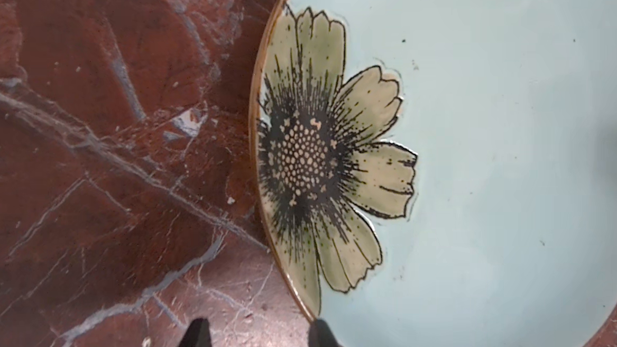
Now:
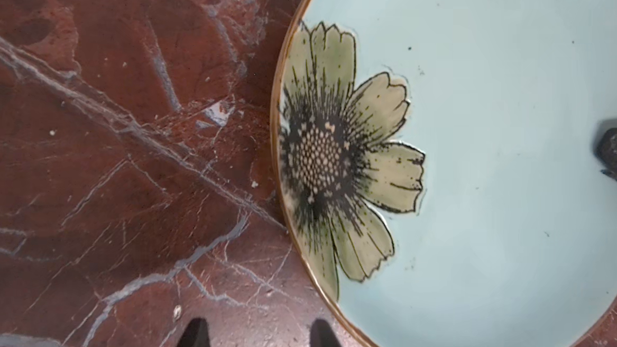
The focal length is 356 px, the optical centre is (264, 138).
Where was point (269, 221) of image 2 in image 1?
[248, 241]
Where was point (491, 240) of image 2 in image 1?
[485, 252]
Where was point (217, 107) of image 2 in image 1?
[187, 116]
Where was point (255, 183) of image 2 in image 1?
[231, 200]
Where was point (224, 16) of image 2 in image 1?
[193, 12]
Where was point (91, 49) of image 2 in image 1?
[38, 53]
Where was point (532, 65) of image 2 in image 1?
[531, 63]
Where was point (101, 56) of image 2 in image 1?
[50, 60]
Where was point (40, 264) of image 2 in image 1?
out of view
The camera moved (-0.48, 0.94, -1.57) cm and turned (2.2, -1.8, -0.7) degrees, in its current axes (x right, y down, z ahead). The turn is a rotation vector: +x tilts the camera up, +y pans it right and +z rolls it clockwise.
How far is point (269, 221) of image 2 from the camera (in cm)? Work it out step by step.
Same point in image 1: (248, 241)
Lens distortion: small, but non-square pixels can throw off triangulation
Estimated depth ≈ 15.6 cm
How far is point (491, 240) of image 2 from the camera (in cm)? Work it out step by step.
Same point in image 1: (485, 252)
Lens distortion: small, but non-square pixels can throw off triangulation
Estimated depth ≈ 16.9 cm
